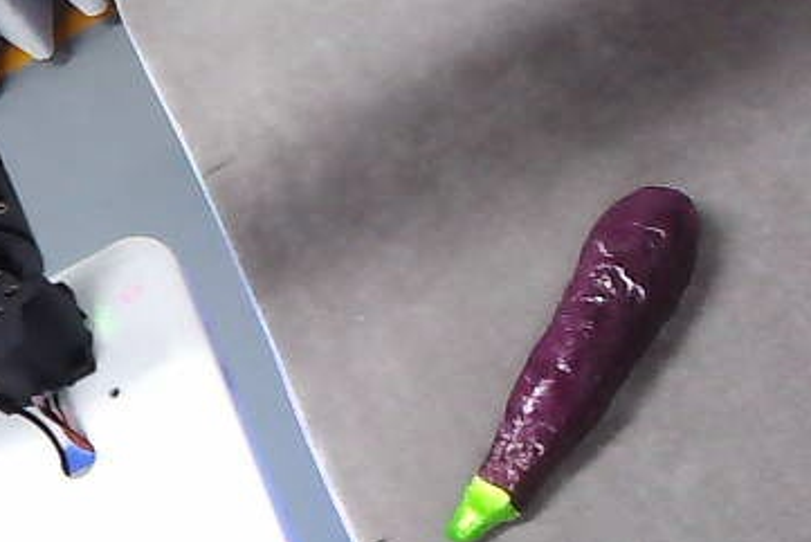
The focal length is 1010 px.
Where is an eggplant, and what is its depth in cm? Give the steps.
Position in the image: (636, 259)
Endpoints: (507, 520), (672, 190)
Span in the image = sqrt((672 - 507)^2 + (520 - 190)^2) = 369 px
Actual span ≈ 15.1 cm
Distance = focal length * actual span / span in the image = 1010 * 15.1 / 369 = 41.3 cm
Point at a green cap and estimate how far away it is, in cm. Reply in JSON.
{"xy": [486, 504], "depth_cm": 40.5}
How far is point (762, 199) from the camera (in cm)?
43.3
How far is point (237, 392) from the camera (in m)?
0.487
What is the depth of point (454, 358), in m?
0.452
